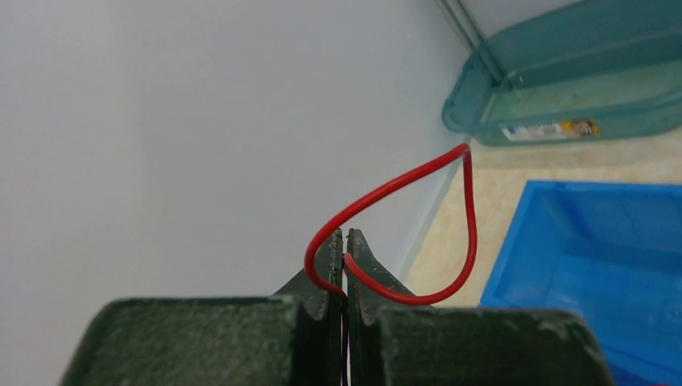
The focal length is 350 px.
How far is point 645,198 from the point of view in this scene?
309mm

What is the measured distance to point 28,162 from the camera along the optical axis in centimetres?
33.1

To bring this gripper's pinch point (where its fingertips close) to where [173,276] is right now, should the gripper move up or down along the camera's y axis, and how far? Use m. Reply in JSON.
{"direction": "down", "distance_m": 0.080}

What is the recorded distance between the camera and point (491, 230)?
0.524 meters

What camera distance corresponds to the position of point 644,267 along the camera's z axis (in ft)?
1.197

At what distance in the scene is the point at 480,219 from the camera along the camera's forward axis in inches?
21.60

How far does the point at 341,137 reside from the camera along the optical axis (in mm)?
535

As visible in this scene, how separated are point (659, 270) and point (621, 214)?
77 millimetres

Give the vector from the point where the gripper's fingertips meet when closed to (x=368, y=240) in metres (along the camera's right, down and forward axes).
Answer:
(0.037, 0.058, 0.425)

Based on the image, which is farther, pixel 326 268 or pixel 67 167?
pixel 67 167

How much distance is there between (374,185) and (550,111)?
31.6cm

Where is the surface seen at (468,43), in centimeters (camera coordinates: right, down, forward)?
(24.2, -29.8, 68.5)

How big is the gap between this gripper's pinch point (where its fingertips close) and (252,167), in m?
0.338

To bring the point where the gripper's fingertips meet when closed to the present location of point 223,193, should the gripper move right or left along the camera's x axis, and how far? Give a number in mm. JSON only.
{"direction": "left", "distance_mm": 156}

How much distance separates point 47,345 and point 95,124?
23.0 cm

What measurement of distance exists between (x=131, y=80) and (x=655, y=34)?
70.1cm

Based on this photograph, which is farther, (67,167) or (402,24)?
(402,24)

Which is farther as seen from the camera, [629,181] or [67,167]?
[629,181]

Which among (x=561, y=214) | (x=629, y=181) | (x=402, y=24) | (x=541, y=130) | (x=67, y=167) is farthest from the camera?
(x=402, y=24)

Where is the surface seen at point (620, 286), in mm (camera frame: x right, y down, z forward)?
(296, 101, 371)

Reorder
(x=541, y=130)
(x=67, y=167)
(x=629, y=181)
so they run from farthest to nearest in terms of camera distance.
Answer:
1. (x=541, y=130)
2. (x=629, y=181)
3. (x=67, y=167)

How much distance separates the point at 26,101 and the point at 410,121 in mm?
510

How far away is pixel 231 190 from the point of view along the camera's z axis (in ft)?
1.458

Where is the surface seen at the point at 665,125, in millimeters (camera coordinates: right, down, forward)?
(386, -81, 416)

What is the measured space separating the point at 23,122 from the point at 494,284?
48.6 centimetres

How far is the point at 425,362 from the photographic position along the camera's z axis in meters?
0.030

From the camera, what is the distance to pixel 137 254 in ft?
1.276
